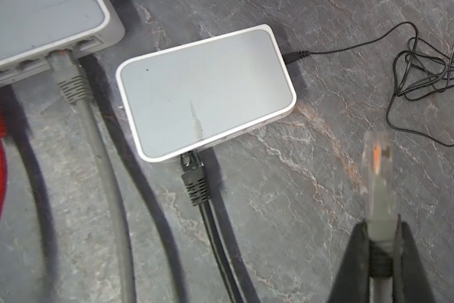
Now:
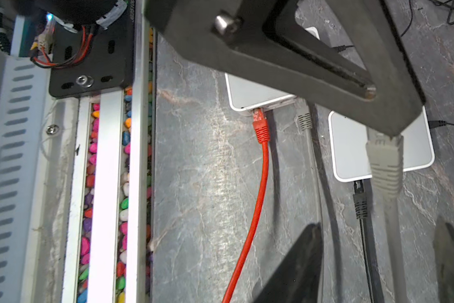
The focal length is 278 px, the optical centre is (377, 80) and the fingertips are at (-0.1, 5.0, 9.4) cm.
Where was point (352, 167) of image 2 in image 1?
[173, 138]
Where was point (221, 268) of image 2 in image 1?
out of view
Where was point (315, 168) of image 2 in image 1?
[107, 156]
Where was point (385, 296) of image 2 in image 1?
[258, 288]
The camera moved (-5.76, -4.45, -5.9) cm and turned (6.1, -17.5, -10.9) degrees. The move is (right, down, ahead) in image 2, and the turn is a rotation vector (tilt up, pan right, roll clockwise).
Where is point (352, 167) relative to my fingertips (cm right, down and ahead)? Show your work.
Same point in image 1: (173, 138)
Lens distortion: small
Without the rotation = (173, 138) rotated by (-6.1, 17.5, 10.9) degrees = (271, 131)
Parallax in x = 271 - 352 = -81 px
Pixels from centre = 271 - 377 = -106 px
Depth = (focal length * move right - pixels from centre * move ahead) / parallax = (278 * (-5.76) - (-106) * (-5.9)) / (-81) = (-1601.28 - 625.4) / (-81) = -2226.68 / (-81) = 27.5 cm
Right of the camera ~ -2.6 cm
Down from the camera ~ 8.0 cm
Offset = (right, down, depth) - fingertips = (-2.6, 8.0, 27.5) - (-0.1, 5.0, 9.4) = (-2.5, 3.0, 18.1) cm
Between the fingers? no
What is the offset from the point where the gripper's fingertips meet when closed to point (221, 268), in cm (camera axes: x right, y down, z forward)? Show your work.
Same point in image 1: out of view, so can't triangulate
Depth ~ 25.4 cm
Right of the camera ~ -14.4 cm
Down from the camera ~ 16.1 cm
Offset = (right, down, depth) - fingertips = (-14.4, 16.1, 25.4) - (-0.1, 5.0, 9.4) = (-14.3, 11.1, 16.0) cm
Between the fingers? no
